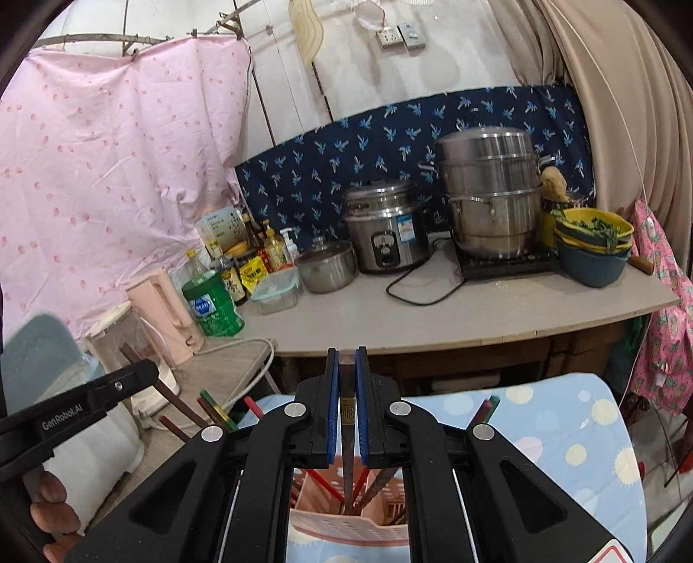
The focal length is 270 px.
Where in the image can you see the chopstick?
(347, 416)

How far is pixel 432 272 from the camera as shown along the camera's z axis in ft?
2.424

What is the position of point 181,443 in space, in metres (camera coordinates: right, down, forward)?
(-0.293, 0.267, 0.346)

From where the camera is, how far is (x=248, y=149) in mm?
1066

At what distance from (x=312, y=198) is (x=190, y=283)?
1.952 ft

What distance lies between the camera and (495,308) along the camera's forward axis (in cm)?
51.4

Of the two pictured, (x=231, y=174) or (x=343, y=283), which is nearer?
(x=343, y=283)

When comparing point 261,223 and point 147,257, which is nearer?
point 147,257

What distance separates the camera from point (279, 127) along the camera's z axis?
39.11 inches

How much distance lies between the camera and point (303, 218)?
1.115 m

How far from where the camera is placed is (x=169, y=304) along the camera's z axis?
555 millimetres

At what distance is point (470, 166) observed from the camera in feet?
1.685

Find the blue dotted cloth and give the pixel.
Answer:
(563, 433)

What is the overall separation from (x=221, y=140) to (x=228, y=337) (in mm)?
800

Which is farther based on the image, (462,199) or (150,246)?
(150,246)

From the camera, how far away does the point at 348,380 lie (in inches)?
4.02

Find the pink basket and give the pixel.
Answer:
[347, 526]

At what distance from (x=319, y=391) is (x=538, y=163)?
69.5 cm

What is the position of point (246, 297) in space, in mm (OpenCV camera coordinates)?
(-369, 24, 923)

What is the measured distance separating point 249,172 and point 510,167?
0.995 meters
